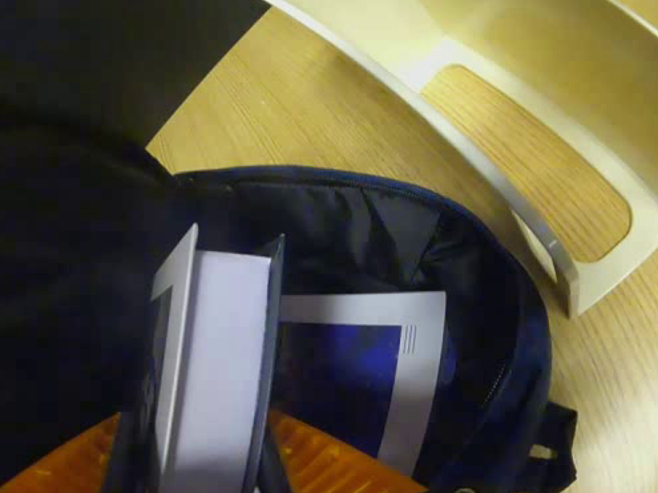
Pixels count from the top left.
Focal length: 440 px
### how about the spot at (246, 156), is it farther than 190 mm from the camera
yes

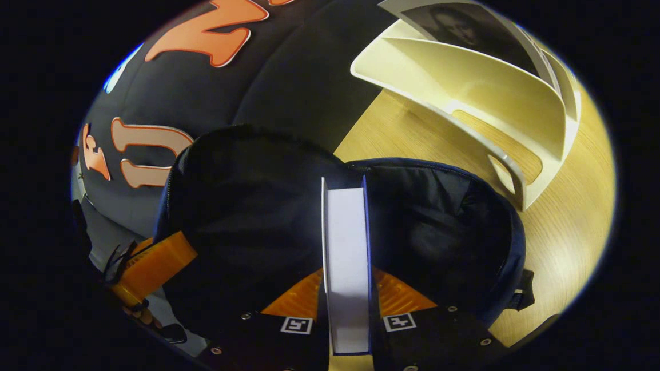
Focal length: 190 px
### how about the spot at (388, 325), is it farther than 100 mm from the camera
no

